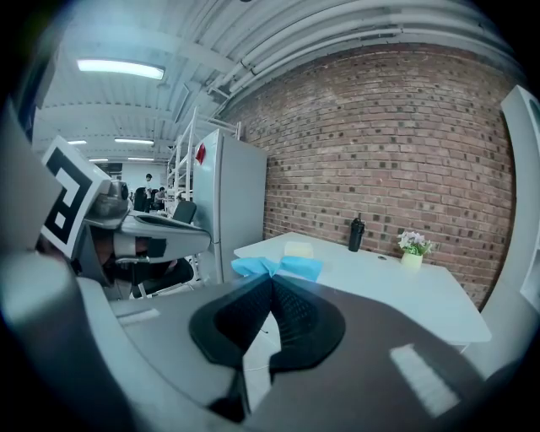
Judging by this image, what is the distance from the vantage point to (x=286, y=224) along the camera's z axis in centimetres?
116.7

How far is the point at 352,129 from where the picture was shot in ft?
2.356

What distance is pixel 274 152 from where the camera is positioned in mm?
1193

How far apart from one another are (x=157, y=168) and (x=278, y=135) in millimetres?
5815

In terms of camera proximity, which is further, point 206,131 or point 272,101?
point 206,131

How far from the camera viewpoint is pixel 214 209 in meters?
0.849

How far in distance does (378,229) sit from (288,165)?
0.873 m

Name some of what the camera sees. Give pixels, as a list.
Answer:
- crumpled blue scrap (278, 267)

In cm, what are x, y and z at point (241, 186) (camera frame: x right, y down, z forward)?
(-24.8, -21.2, 100.1)

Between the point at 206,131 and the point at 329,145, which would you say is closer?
the point at 329,145

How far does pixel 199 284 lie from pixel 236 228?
2.970ft

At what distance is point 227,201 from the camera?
91.8 cm

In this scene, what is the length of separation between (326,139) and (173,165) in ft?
12.195

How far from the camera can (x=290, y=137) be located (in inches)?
41.73

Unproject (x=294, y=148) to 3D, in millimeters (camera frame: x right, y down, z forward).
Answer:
(191, -576, 1049)

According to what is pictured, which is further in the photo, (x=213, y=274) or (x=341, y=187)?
(x=213, y=274)

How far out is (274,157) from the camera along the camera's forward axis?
119.7 centimetres

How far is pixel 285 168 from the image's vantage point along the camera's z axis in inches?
44.28
